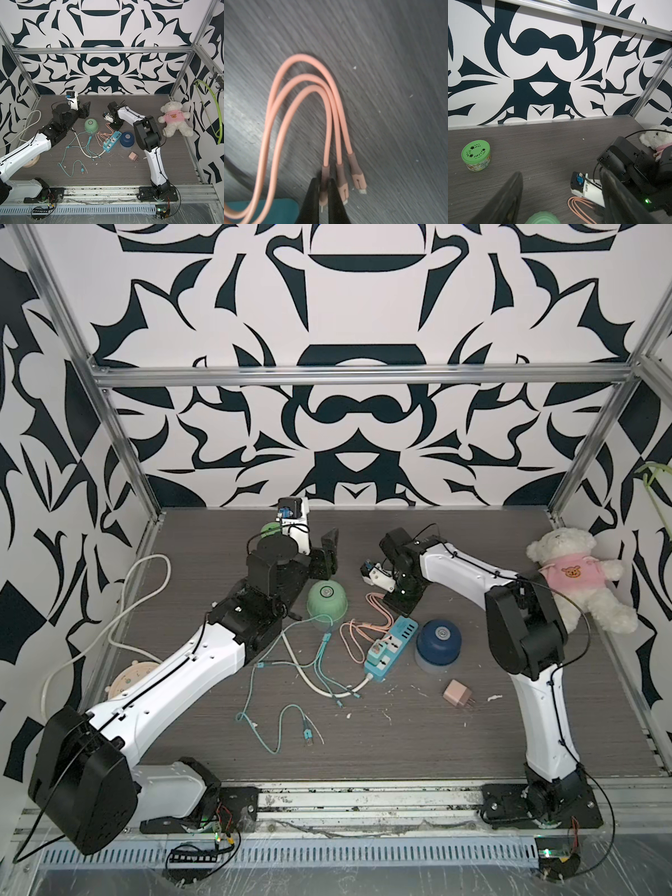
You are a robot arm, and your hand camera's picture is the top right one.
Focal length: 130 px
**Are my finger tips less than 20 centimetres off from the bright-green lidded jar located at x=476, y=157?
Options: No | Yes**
No

